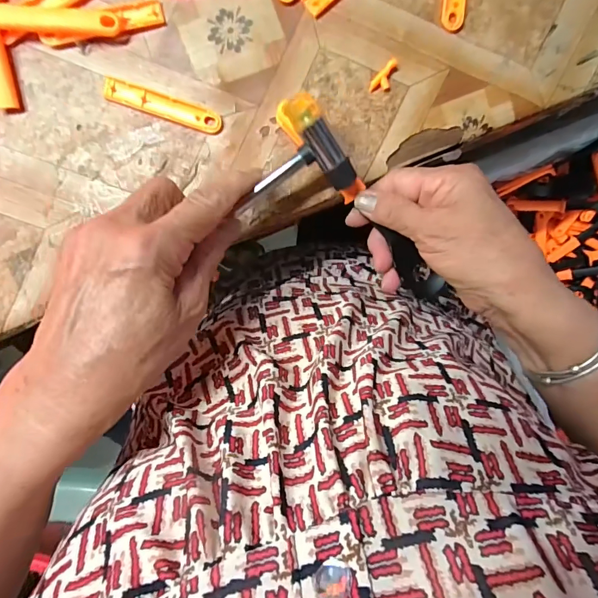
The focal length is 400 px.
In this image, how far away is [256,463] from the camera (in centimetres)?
19.7

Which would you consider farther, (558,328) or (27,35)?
(27,35)

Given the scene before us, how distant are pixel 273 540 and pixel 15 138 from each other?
28.6 centimetres

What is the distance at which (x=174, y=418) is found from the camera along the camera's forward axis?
23.2cm

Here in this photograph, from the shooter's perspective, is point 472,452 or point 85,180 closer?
point 472,452

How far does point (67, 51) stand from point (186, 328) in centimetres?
19.9

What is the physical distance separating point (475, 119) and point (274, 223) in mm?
157

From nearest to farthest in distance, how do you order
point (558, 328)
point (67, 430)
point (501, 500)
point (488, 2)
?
1. point (501, 500)
2. point (67, 430)
3. point (558, 328)
4. point (488, 2)

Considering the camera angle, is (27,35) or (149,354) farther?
(27,35)

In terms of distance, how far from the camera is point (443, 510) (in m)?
0.154

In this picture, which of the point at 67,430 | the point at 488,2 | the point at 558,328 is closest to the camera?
the point at 67,430

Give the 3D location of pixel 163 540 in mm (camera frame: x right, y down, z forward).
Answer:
(-57, 103, 178)

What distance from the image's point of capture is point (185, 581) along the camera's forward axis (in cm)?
15.9

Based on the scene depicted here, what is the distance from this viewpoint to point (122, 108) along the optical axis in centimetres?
26.6

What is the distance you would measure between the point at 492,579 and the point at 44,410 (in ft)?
0.641

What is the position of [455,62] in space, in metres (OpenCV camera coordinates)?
(0.106, -0.160, 0.262)

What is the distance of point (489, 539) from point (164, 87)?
29.8 cm

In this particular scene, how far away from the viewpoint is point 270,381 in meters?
0.227

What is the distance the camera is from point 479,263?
0.225 metres

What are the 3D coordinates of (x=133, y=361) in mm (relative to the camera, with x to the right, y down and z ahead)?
(-77, 29, 194)

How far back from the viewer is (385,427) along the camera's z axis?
18.8cm

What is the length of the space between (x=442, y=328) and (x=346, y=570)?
0.642 ft

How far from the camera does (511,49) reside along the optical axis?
0.260m
